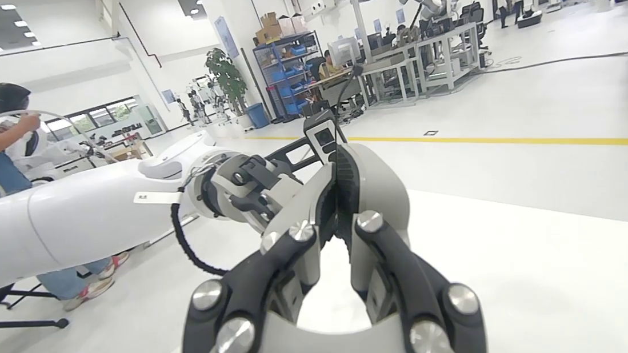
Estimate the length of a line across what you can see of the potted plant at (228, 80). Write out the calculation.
True size ≈ 131.5 cm
Endpoints: (210, 50), (246, 108)
Size in the image = √((246 - 210)² + (108 - 50)²) = 68 px
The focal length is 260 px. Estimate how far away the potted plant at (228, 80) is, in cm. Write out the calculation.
Depth = focal length × true size / size in the image = 260 × 131.5 / 68 = 502.8 cm
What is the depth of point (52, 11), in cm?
521.8
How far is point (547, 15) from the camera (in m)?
5.32
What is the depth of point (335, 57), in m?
4.02
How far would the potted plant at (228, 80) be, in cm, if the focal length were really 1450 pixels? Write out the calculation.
Depth = focal length × true size / size in the image = 1450 × 131.5 / 68 = 2804.0 cm
